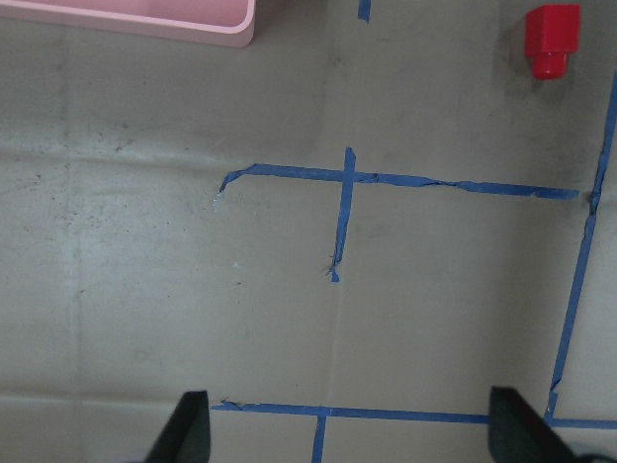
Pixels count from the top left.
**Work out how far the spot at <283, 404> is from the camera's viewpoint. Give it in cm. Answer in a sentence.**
Measured from the camera, the spot at <283, 404> is 46.9 cm away.

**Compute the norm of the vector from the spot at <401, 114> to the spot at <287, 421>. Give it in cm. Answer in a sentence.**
The actual distance between the spot at <401, 114> and the spot at <287, 421> is close to 32.5 cm.

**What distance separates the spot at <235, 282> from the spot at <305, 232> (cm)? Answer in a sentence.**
The distance of the spot at <235, 282> from the spot at <305, 232> is about 8.2 cm.

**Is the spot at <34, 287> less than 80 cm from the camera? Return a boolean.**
True

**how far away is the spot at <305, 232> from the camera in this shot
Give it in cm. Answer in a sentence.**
Looking through the camera, the spot at <305, 232> is about 43.3 cm away.

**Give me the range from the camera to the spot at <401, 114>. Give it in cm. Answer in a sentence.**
The camera's distance to the spot at <401, 114> comes out to 41.3 cm.

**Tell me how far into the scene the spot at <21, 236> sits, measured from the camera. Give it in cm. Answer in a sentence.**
Seen from the camera, the spot at <21, 236> lies at a depth of 42.3 cm.

